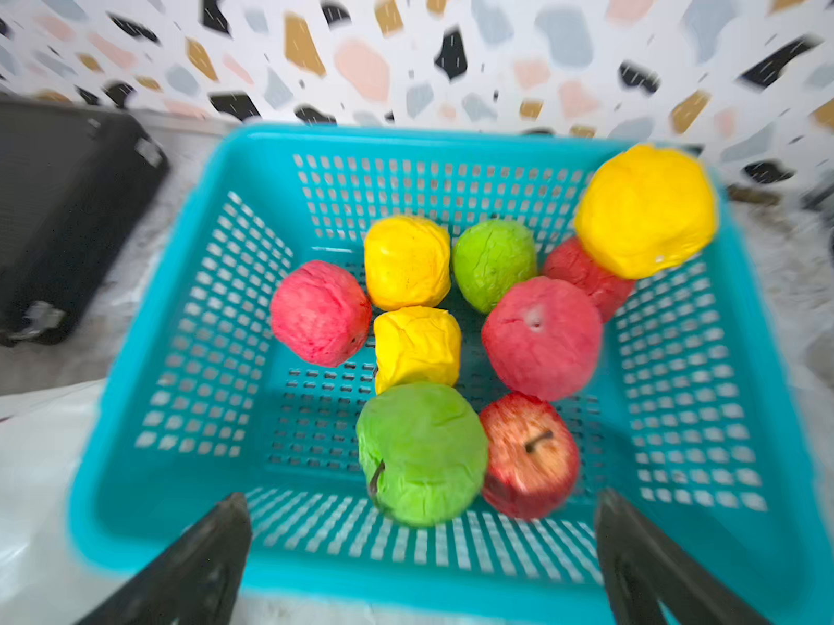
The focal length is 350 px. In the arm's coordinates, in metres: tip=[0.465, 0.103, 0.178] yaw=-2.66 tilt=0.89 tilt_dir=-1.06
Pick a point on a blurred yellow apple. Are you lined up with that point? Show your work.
Blurred yellow apple: pixel (645, 212)
Where the gripper would land if lowered vertically: (430, 498)
Offset right in the picture: about 0.126 m
Offset up in the picture: about 0.143 m
Picture right, in the arm's axes = (cos(yaw), sin(yaw)) = (cos(-2.66), sin(-2.66)) = (-0.886, -0.463)
Picture up, in the arm's axes = (-sin(yaw), cos(yaw)) = (0.463, -0.886)
Move = offset right * picture right + offset up * picture up = 0.126 * (-0.886, -0.463) + 0.143 * (0.463, -0.886) = (-0.045, -0.185) m
New position = tip + move = (0.465, 0.103) + (-0.045, -0.185) = (0.420, -0.082) m
Length of the move = sqrt((-0.045)^2 + (-0.185)^2) = 0.190 m
Lined up (within 0.02 m)? 0.190 >= 0.02, so no
